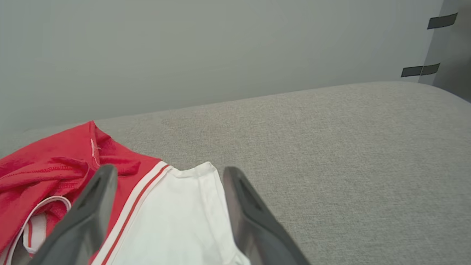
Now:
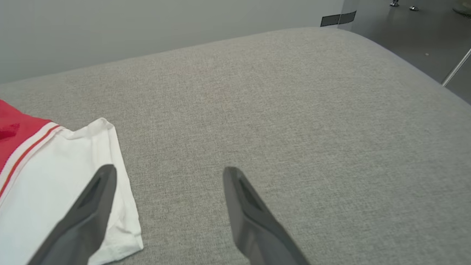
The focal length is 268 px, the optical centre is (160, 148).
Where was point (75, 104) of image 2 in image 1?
[175, 146]
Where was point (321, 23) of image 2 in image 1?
[402, 74]
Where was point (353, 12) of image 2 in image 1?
[436, 64]
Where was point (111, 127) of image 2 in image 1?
[214, 170]
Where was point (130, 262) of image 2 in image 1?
out of view
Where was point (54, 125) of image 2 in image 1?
[165, 164]
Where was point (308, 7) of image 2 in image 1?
[389, 58]
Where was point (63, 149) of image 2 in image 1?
[175, 186]
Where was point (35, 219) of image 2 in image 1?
[158, 246]
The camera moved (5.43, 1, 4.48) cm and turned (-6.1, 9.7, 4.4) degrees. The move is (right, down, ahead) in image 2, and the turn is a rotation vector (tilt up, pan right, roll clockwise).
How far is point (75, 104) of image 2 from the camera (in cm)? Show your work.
In image 1: (175, 146)
Lens distortion: small
With the camera's turn undone = (175, 146) rotated by (6.1, -9.7, -4.4) degrees = (128, 118)
Shift in x = 128 − 75 = 53 px
Pixels from centre = 128 − 160 = -32 px
Depth = (focal length × move right − pixels from centre × move ahead) / shift = (268 × 5.43 − (-32) × 4.48) / 53 = (1455.24 − (-143.36)) / 53 = 1598.6 / 53 = 30.2 cm
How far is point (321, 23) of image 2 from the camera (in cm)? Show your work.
In image 1: (402, 74)
Lens distortion: too large to triangulate
Depth ≈ 53.6 cm
